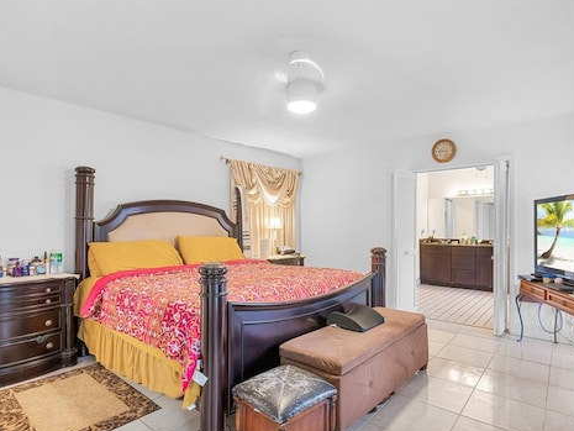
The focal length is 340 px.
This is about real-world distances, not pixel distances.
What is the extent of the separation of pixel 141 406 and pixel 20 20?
257 cm

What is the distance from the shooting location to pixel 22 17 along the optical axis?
2182 millimetres

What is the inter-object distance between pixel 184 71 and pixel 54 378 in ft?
8.92

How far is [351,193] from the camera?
5.36m

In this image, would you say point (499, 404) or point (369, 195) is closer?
point (499, 404)

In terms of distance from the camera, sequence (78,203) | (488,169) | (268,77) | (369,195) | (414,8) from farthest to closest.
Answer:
(488,169) > (369,195) > (78,203) > (268,77) > (414,8)

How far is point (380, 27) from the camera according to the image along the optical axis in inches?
82.0

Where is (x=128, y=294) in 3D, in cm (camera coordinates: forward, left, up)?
(271, 119, -61)

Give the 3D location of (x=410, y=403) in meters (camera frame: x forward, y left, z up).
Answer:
(2.36, -0.89, -1.35)

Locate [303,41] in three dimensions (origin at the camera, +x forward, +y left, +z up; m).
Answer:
(2.26, -0.11, 1.12)

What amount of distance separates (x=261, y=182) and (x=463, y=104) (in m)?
3.02

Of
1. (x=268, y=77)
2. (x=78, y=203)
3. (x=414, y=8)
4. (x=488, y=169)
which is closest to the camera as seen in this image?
(x=414, y=8)

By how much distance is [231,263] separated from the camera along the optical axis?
409cm

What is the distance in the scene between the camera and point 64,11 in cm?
210

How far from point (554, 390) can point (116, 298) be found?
11.4 feet

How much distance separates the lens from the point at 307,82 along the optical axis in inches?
104

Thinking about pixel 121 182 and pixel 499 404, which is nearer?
pixel 499 404

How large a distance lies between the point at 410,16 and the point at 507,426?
2.56 metres

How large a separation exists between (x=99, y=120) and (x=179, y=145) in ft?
3.04

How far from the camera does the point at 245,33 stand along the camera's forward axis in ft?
7.30

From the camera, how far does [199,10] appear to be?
2.02 meters

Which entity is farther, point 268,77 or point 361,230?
point 361,230

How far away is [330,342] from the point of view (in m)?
2.15
